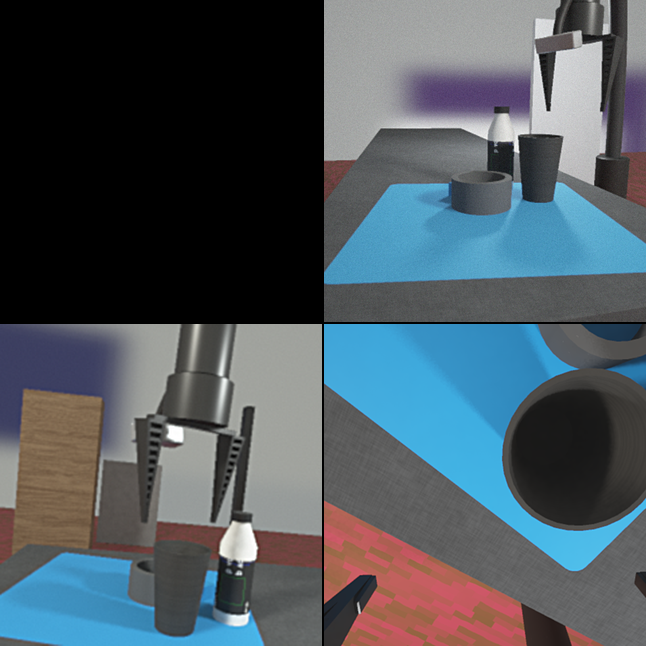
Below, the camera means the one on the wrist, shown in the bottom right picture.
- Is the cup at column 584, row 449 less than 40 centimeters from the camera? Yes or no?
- yes
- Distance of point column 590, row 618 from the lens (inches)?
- 11.1 inches or so.
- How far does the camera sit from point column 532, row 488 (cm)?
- Looks like 17.0 centimeters.
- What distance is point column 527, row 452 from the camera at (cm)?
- It's about 23.6 centimeters away.
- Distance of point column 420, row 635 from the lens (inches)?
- I'd say 43.6 inches.
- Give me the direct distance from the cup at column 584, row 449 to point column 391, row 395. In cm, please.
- It comes to 16.4 centimeters.
